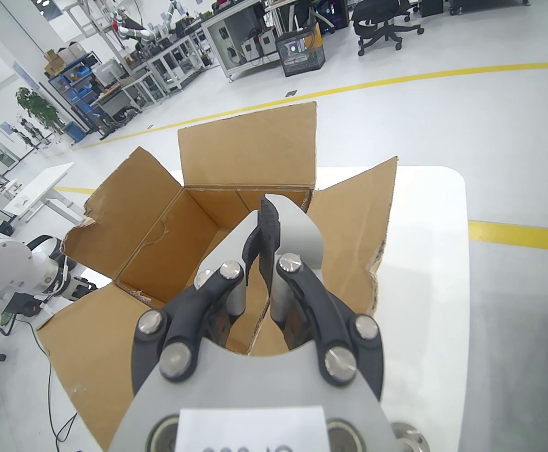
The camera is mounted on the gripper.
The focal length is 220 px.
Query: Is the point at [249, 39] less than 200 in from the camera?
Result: Yes.
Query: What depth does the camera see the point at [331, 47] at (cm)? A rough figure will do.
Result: Around 279 cm.
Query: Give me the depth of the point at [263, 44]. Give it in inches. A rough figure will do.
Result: Around 114 in.
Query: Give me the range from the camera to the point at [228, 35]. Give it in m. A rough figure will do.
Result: Around 2.94 m.
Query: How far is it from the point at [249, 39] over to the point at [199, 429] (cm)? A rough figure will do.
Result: Around 395 cm.
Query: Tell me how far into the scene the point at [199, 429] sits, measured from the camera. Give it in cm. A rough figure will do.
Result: Around 5 cm.
